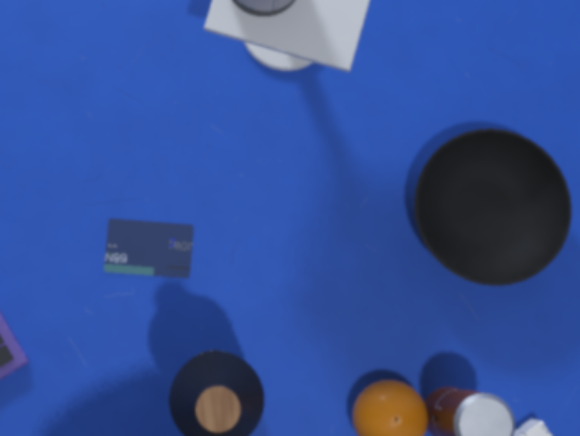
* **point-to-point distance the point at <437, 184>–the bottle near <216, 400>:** 16.4 in
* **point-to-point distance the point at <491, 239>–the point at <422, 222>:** 3.1 in
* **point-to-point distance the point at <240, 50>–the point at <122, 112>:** 5.4 in
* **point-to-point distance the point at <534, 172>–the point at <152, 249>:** 15.3 in
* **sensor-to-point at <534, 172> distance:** 39.0 in
